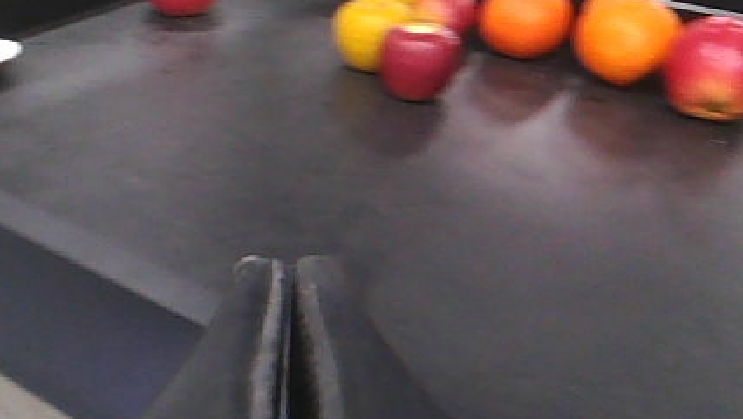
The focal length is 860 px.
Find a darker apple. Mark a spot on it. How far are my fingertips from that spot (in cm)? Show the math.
Where the fingertips would meet: pixel (286, 324), depth ≈ 12.0 cm
Darker apple: pixel (421, 60), depth ≈ 82.2 cm
Forward = object depth - fingertip depth = 82.2 - 12.0 = 70.2 cm
Right of the fingertips ≈ 12.9 cm
Down from the fingertips ≈ -7.7 cm
Total distance = √(forward² + right² + down²) = √(70.2² + 12.9² + (-7.7)²) = 71.8 cm
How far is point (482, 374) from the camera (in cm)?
50.1
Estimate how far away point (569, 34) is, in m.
0.997
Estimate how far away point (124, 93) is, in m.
0.849
